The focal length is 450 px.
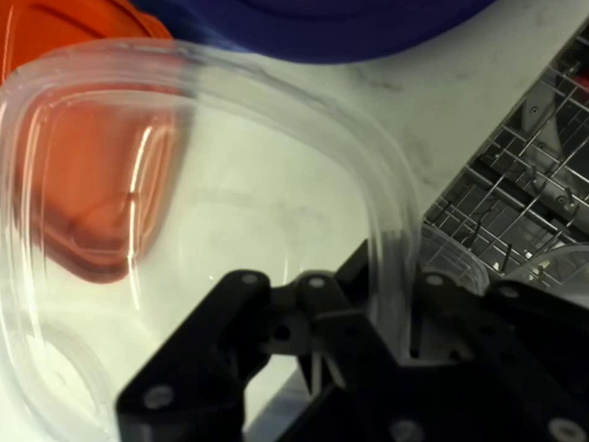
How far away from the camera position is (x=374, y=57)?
16.1 centimetres

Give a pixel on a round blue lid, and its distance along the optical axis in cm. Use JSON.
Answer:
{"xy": [321, 31], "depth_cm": 16.5}

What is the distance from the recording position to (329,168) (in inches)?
7.56

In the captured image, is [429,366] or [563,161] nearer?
[429,366]

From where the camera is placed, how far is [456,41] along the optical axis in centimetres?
15.8

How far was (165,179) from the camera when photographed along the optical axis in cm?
22.5

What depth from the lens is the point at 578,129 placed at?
0.474m

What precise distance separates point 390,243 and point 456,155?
51 mm

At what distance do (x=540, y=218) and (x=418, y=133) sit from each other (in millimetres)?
387

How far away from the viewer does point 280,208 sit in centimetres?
21.1

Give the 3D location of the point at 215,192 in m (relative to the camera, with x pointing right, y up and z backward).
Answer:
(-0.039, 0.014, -0.221)

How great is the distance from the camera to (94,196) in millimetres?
225

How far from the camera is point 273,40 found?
172 mm

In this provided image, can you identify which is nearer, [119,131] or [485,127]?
[485,127]

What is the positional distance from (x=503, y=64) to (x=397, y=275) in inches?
3.27

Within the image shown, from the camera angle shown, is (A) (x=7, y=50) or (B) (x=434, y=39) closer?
(B) (x=434, y=39)

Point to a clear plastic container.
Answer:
(394, 178)

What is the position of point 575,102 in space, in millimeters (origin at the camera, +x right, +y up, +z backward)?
(293, 123, -467)

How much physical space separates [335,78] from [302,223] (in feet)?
0.219
